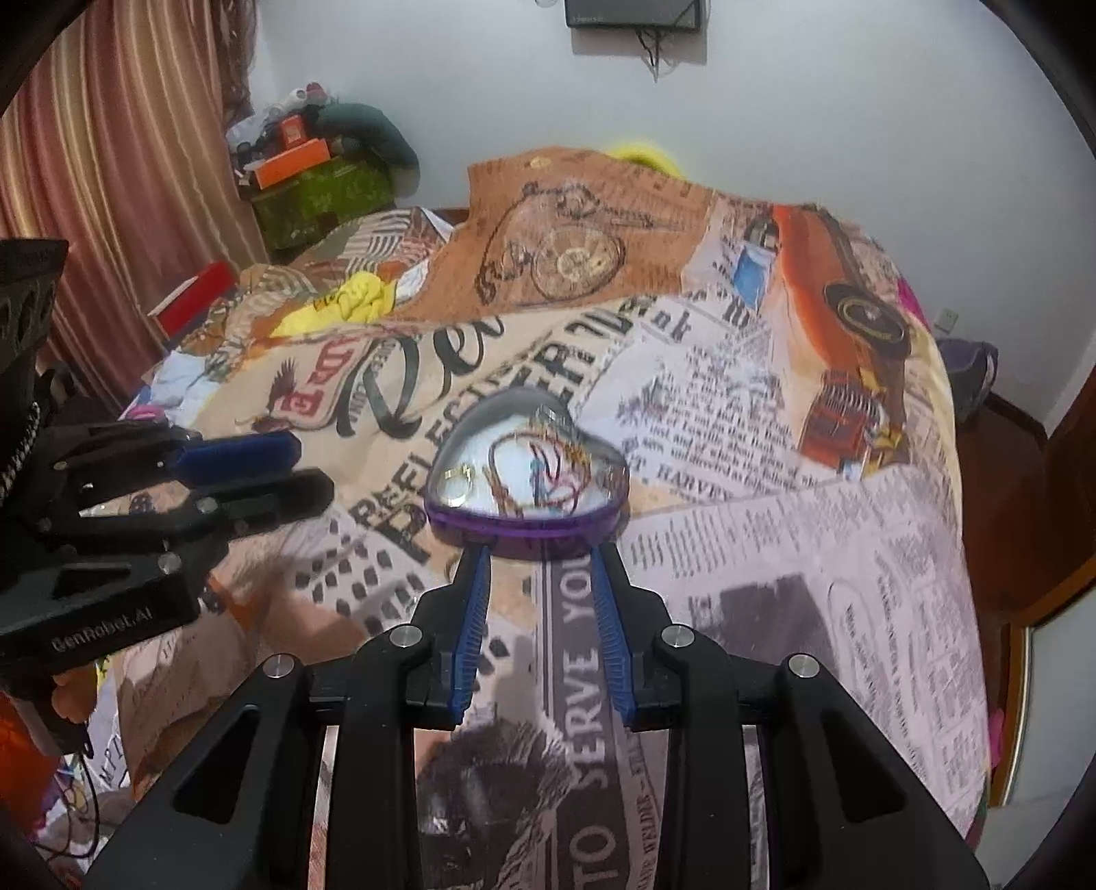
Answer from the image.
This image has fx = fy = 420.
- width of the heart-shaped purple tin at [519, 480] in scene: 0.10 metres
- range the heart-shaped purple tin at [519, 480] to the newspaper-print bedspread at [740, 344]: 0.27 metres
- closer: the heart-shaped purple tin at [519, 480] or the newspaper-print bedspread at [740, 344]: the heart-shaped purple tin
